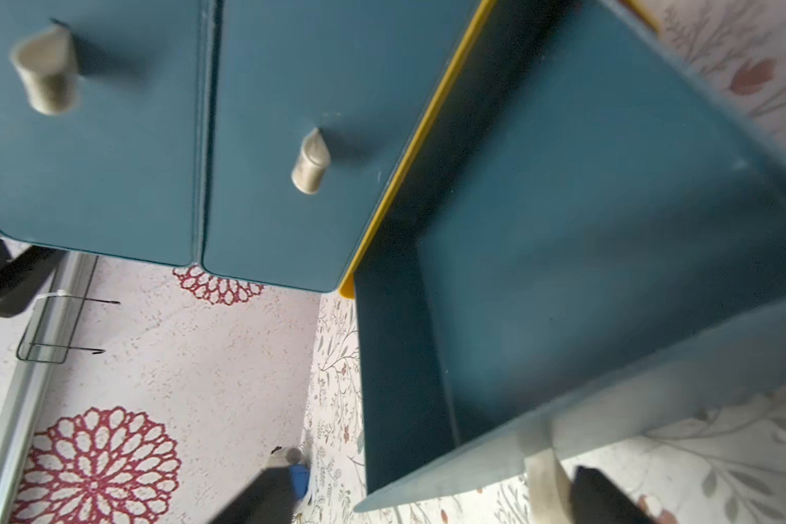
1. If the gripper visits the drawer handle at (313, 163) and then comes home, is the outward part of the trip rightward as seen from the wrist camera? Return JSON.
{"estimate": "no"}
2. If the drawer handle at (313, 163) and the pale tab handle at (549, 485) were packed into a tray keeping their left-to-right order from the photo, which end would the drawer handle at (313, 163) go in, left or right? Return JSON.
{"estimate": "left"}
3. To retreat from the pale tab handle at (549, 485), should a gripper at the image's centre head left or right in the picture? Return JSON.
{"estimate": "left"}
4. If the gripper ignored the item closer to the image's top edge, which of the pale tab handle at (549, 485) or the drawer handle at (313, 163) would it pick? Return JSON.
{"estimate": "the pale tab handle"}
